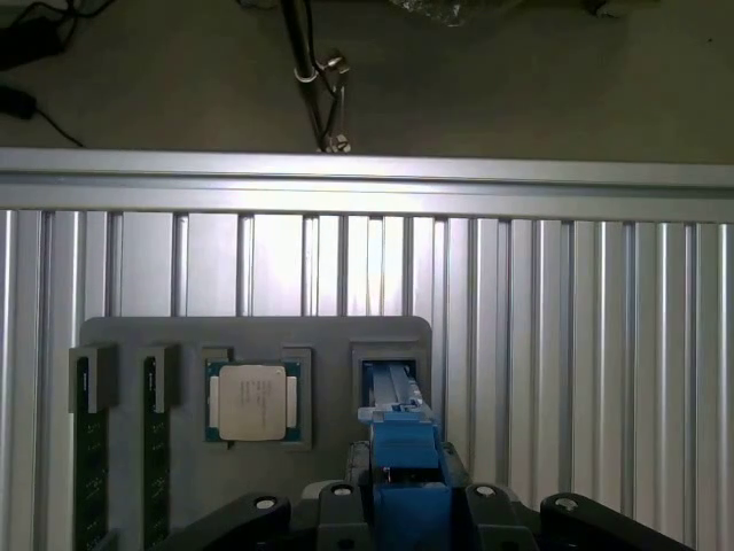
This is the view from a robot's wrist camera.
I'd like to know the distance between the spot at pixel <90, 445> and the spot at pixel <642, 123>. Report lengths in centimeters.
Estimated: 135.2 cm.
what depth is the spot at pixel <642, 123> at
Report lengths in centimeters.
It's roughly 115.5 cm from the lens.
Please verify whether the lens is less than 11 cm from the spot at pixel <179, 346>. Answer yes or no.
no
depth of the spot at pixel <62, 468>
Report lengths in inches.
About 10.4 in.
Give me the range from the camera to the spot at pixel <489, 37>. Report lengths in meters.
It's roughly 1.141 m from the lens.
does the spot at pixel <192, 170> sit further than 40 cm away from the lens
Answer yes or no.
no
